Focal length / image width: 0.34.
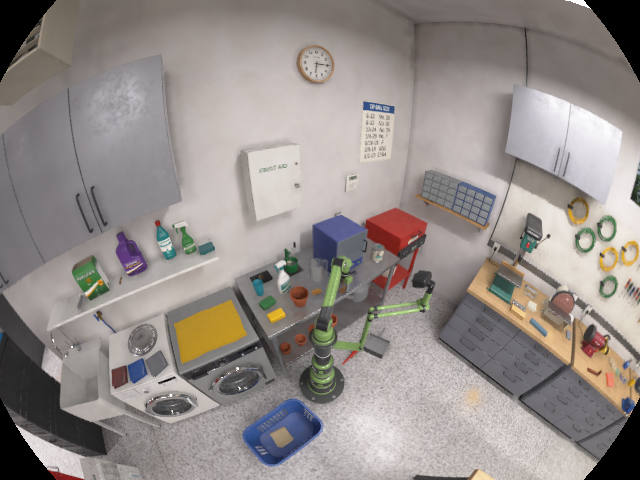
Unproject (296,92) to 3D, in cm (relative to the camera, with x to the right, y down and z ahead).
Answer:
(-16.1, -101.0, 122.6)

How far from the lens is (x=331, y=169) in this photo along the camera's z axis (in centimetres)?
173.8

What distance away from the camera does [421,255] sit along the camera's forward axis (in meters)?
2.628

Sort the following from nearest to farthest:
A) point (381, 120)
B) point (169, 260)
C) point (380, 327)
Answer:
point (169, 260) → point (381, 120) → point (380, 327)

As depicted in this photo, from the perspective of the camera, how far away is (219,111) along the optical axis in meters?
1.014

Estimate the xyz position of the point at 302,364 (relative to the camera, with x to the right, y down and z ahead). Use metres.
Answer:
(-0.173, 1.231, 1.876)

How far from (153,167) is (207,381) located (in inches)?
54.53

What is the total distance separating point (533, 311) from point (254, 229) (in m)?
2.523

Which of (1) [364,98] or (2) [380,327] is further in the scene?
(2) [380,327]

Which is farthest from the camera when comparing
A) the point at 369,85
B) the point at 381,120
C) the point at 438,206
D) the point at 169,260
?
the point at 438,206

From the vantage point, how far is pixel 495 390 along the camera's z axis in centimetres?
133.0

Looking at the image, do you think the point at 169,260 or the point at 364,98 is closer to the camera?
the point at 169,260

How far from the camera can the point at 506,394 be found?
1.241m

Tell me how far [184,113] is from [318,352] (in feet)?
5.349

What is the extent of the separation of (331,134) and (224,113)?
85.0cm

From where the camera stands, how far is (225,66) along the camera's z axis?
87.8cm

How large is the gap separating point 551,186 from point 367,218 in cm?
200.5

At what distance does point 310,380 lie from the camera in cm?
160.1

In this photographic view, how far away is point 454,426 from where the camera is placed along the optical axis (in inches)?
45.64

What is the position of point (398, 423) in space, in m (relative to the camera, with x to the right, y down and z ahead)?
(0.690, 1.613, 1.312)

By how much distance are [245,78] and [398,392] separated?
9.038 feet

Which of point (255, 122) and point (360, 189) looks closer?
point (255, 122)

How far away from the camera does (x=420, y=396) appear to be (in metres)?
1.503
